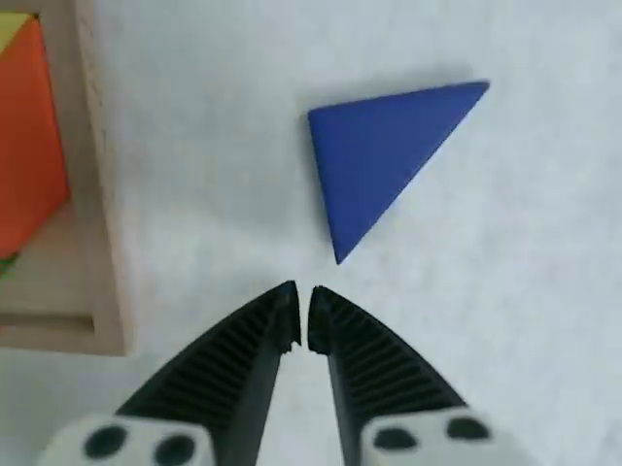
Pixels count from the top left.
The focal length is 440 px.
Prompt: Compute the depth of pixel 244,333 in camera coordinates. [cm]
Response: About 10.6cm from the camera.

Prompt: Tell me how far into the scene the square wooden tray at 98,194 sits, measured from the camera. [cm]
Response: Close to 14.0cm.

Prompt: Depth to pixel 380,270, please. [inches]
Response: About 5.8in from the camera.

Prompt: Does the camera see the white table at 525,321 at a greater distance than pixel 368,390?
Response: Yes

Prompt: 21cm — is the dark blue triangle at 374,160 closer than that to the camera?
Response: Yes

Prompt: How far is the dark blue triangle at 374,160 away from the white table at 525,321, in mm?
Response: They're about 79mm apart.

